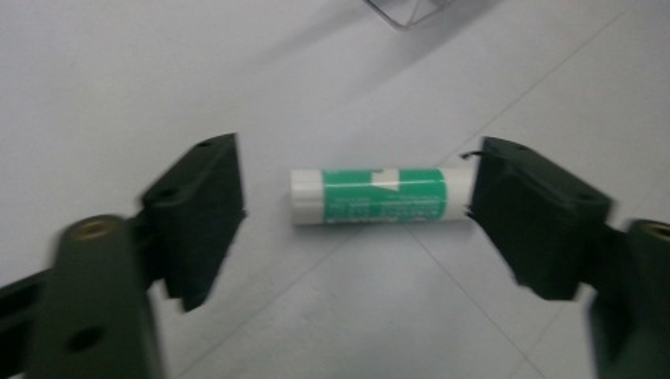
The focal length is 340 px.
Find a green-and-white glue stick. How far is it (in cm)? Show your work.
Location: (392, 195)
Opposite edges: (382, 169), (383, 221)
Span in pixels = √((383 - 382)² + (221 - 169)²) = 52 px
True span ≈ 2.3 cm
Depth = focal length · true span / span in pixels = 340 · 2.3 / 52 = 15.0 cm
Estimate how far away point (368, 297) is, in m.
0.152
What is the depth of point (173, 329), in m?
0.136
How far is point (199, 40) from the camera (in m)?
0.201
